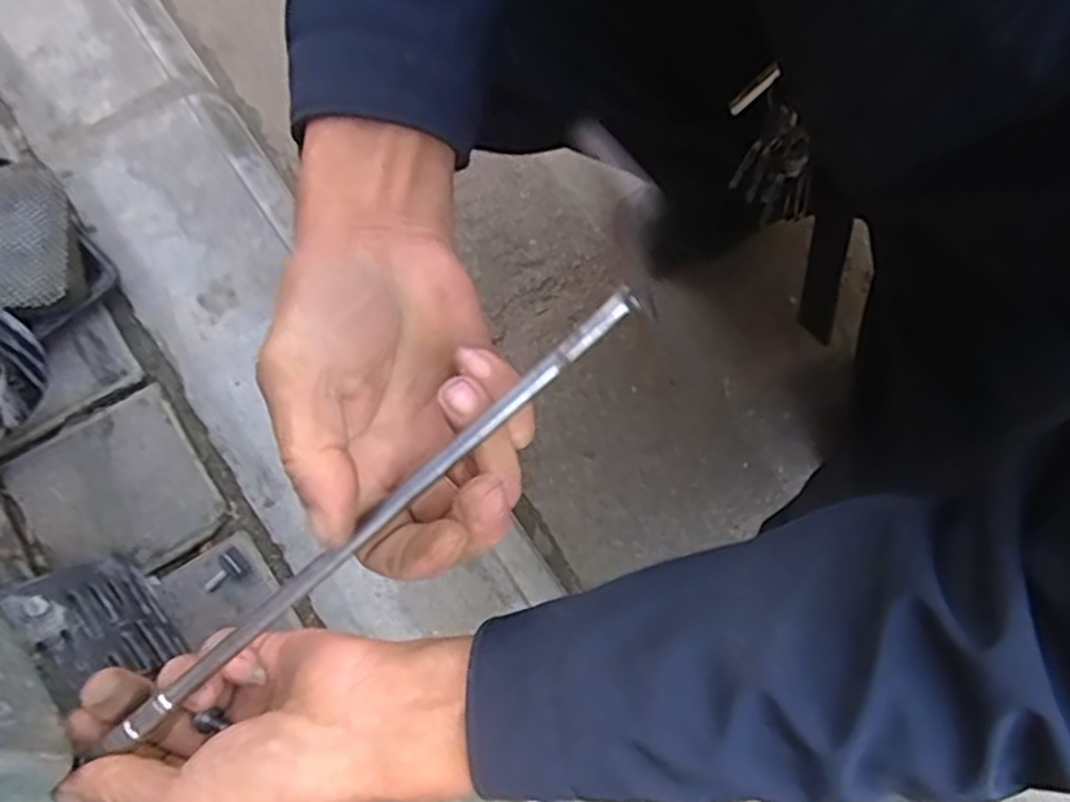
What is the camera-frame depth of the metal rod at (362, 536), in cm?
28.7
